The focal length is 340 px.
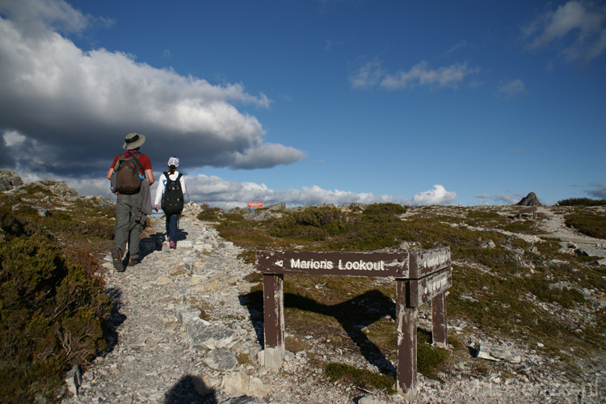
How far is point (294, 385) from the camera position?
14.8 ft

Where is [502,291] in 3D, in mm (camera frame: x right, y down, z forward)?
(5537, 2482, 9508)

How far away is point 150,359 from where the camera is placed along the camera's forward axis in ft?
16.0

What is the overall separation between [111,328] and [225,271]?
4.24m

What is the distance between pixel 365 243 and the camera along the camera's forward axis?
48.5ft

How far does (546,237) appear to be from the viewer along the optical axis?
67.4 ft

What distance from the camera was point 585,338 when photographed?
23.2ft

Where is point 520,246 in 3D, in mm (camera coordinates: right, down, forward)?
(9401, 1936, 14766)

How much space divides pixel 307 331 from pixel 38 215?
12273mm

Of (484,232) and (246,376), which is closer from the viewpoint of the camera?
(246,376)

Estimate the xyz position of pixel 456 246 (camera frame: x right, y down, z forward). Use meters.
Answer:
(6.54, 1.88, 14.62)

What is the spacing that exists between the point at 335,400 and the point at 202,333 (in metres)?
2.47

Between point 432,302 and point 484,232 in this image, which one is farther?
point 484,232

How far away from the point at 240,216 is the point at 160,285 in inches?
942

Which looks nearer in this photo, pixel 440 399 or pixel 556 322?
pixel 440 399

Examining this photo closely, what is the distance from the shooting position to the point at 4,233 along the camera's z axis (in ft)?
19.5

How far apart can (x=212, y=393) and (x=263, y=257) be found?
1.85 meters

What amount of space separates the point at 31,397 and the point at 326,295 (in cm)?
613

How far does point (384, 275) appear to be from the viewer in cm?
426

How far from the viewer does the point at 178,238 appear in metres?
14.4

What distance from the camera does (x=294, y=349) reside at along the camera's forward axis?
5.43m

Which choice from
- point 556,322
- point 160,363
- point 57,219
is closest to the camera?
point 160,363

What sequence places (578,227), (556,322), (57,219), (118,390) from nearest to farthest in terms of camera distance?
(118,390)
(556,322)
(57,219)
(578,227)
